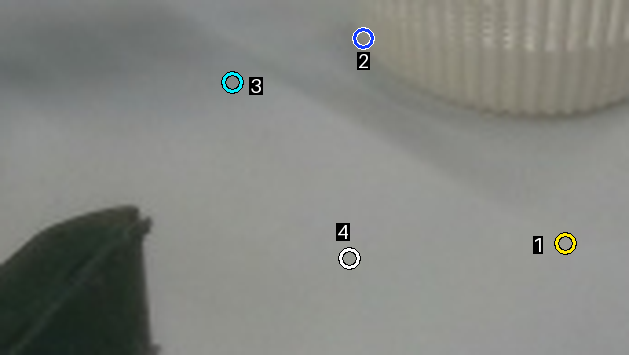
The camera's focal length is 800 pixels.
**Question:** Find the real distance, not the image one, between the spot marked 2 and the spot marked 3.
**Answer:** 6.2 cm

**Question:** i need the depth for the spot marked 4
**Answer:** 25.5 cm

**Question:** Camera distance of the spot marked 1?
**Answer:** 25.3 cm

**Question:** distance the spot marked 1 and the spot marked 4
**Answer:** 7.0 cm

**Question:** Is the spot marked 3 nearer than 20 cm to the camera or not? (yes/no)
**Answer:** no

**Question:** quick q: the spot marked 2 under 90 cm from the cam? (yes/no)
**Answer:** yes

